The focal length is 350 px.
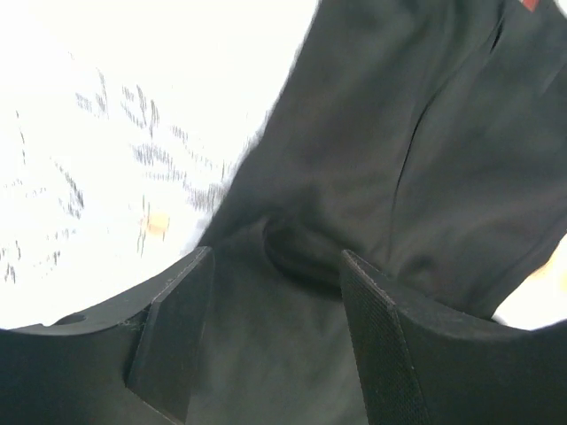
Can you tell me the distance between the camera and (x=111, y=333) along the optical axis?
0.063m

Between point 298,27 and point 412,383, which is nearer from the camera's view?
point 412,383

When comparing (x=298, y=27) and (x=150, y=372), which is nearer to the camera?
(x=150, y=372)

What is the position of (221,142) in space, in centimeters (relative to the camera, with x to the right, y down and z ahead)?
(-2.7, -3.6, 17.2)

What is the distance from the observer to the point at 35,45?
14.5 centimetres

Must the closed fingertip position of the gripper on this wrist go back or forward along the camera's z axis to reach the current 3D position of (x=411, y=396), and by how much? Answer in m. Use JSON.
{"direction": "back", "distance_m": 0.079}

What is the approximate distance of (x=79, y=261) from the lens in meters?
0.166

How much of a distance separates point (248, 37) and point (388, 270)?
152 mm

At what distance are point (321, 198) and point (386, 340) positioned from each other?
0.370 feet

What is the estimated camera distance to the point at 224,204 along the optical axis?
0.178 m

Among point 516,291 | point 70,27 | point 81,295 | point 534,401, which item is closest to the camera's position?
point 534,401

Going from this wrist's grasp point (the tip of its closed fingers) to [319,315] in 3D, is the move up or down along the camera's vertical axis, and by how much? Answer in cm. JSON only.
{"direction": "down", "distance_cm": 3.8}

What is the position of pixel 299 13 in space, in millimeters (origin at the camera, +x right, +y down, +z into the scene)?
(11, -99, 169)

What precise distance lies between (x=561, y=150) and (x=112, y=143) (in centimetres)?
27.5

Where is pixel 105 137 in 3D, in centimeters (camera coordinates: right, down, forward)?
(-7.8, -3.6, 15.8)

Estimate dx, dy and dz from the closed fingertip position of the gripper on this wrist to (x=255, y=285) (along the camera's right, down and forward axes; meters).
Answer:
(-0.010, 0.019, 0.033)

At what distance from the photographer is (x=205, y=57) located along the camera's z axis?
16.2 cm

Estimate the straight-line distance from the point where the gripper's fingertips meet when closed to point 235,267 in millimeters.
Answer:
36

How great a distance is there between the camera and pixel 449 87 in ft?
0.649

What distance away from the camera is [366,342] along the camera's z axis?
105 mm

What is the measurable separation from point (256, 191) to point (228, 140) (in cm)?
2.9

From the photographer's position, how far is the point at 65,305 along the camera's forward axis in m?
0.169

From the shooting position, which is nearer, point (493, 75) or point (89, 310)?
point (89, 310)

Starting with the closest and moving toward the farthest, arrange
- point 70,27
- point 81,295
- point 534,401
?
1. point 534,401
2. point 70,27
3. point 81,295

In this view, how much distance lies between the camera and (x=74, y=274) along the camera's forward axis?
0.548ft

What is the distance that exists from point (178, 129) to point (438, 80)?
0.146 metres
